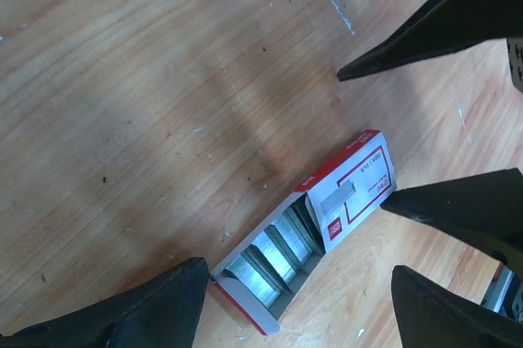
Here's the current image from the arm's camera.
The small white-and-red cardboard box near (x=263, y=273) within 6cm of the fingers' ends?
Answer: Yes
